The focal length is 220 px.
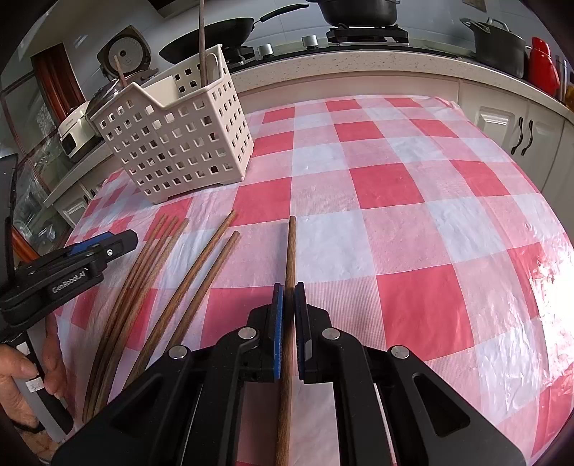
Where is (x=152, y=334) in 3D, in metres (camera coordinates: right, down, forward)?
(-0.100, 0.072, 0.130)

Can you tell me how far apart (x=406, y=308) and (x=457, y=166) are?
0.167 metres

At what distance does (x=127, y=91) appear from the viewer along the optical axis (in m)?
0.130

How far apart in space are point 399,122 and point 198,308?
1.052 feet

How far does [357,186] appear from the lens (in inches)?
7.15

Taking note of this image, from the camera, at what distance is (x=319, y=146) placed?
241 mm

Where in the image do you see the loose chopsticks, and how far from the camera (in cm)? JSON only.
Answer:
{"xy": [153, 274], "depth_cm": 16.8}

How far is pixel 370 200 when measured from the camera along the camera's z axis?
16.8 cm

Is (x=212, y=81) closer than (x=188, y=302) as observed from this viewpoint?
No

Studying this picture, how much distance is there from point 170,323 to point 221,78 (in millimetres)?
222

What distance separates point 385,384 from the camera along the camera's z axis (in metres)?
0.060

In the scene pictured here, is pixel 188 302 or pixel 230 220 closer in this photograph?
pixel 188 302

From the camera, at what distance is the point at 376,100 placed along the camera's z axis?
31.6 cm

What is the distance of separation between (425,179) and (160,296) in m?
0.252

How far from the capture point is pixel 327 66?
0.294 m

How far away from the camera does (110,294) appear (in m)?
0.172

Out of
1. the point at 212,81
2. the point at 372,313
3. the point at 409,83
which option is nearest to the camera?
the point at 372,313

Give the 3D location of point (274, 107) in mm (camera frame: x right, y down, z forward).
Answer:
(-27, -250, 376)

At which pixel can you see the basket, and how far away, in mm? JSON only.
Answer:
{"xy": [179, 140], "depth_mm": 183}
